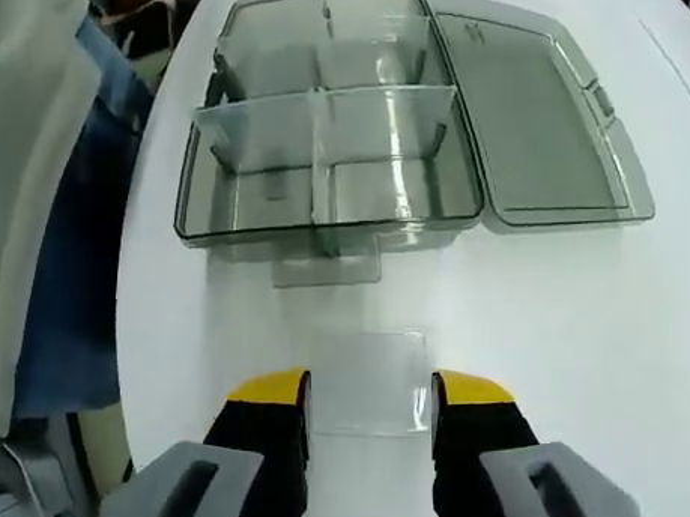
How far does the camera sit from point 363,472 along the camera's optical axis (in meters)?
0.124

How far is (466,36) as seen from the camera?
0.153 metres

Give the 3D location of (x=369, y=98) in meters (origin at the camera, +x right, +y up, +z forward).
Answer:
(0.009, 0.063, 0.114)

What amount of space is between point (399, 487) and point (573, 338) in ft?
0.375

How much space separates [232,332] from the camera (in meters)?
0.145

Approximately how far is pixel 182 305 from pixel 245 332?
0.127ft

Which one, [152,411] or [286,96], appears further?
[152,411]

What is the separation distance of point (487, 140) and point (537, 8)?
219 millimetres

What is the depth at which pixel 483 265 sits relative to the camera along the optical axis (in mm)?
144

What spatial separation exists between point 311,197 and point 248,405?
0.345 feet

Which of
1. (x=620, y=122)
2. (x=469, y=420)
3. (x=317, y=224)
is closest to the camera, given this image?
(x=469, y=420)

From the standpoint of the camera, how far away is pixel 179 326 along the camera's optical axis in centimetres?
14.7

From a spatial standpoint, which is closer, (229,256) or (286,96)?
(286,96)

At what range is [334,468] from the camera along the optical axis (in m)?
0.126

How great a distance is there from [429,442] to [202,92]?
0.250 metres

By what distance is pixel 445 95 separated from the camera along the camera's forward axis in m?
0.110

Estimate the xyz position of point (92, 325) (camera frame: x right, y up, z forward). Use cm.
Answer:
(-19.3, -5.6, 18.2)

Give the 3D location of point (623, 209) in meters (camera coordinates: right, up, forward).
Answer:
(0.150, 0.023, 0.121)

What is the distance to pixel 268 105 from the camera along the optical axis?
11.4 cm

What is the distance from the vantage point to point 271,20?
0.160m

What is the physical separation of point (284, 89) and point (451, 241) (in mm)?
135

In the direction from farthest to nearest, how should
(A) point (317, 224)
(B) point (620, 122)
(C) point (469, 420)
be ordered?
1. (B) point (620, 122)
2. (A) point (317, 224)
3. (C) point (469, 420)

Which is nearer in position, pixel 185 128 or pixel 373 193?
pixel 373 193
